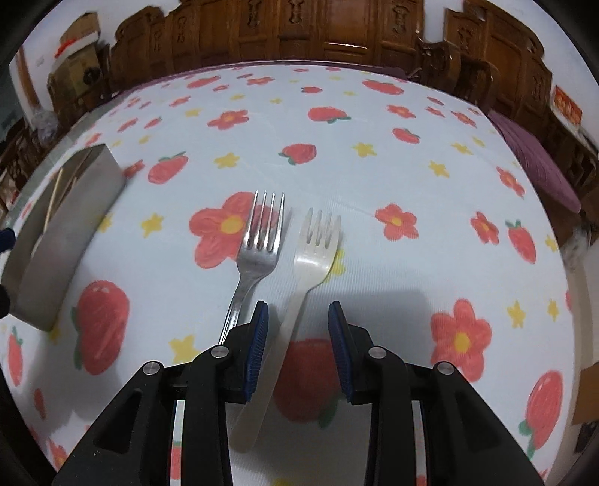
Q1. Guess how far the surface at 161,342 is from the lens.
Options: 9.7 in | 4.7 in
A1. 4.7 in

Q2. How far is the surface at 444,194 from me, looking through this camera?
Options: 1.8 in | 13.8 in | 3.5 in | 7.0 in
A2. 7.0 in

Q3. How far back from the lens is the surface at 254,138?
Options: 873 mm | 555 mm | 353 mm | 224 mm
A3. 224 mm

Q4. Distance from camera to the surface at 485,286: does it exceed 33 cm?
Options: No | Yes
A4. No

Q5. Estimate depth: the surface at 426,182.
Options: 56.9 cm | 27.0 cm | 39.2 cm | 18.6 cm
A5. 18.6 cm

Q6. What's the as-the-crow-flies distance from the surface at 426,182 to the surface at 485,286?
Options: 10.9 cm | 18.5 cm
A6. 10.9 cm

